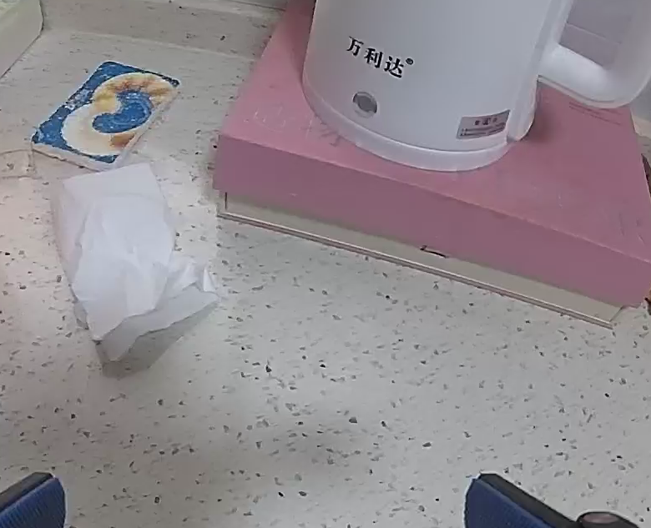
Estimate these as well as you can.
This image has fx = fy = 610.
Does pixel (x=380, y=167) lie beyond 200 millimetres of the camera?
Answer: yes
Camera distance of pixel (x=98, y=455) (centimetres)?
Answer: 27.0
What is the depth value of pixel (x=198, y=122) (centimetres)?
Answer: 42.5
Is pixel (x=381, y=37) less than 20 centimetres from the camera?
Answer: no
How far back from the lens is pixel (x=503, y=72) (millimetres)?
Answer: 287
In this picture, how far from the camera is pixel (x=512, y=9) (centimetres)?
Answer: 25.9
